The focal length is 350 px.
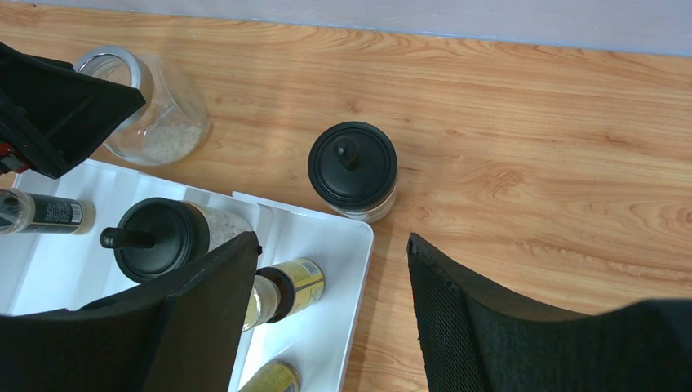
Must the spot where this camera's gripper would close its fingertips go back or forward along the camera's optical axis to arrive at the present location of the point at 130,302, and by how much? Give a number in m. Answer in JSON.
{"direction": "back", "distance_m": 0.075}

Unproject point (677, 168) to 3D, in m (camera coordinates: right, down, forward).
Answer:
(0.299, -0.022, 0.311)

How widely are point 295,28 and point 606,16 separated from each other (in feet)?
0.964

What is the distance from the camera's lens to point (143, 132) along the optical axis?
308mm

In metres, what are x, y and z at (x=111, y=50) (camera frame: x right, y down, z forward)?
(-0.191, -0.118, 0.286)

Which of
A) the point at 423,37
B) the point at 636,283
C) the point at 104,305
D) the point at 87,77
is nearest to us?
the point at 104,305

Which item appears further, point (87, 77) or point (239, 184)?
point (239, 184)

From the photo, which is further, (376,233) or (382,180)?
(376,233)

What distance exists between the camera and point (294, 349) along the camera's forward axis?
0.328 m

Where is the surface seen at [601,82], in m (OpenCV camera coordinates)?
(0.247, -0.106, 0.332)

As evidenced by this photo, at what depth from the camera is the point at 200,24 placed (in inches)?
15.94

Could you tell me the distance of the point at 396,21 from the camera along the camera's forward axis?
355 millimetres

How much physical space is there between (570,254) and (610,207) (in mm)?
56

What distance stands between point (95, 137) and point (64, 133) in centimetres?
1.8

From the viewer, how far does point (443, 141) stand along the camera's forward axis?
344 millimetres

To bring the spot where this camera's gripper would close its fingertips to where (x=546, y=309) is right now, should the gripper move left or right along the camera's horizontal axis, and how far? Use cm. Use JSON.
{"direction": "right", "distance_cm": 4.6}

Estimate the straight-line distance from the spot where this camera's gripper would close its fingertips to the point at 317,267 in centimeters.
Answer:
18.2

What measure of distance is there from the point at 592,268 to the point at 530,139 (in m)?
0.127

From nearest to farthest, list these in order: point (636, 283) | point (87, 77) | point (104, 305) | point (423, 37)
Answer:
point (104, 305)
point (87, 77)
point (636, 283)
point (423, 37)

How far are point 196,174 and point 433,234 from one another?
25.3 centimetres

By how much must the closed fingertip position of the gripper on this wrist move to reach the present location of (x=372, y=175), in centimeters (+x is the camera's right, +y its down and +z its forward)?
(2.6, -3.1, 8.7)

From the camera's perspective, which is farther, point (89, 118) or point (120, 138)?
point (120, 138)

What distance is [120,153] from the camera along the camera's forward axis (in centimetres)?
31.6

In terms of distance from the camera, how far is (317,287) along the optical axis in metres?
0.299

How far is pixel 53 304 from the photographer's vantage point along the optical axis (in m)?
0.369

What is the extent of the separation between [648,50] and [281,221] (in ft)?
1.266

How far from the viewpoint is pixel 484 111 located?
0.343 metres
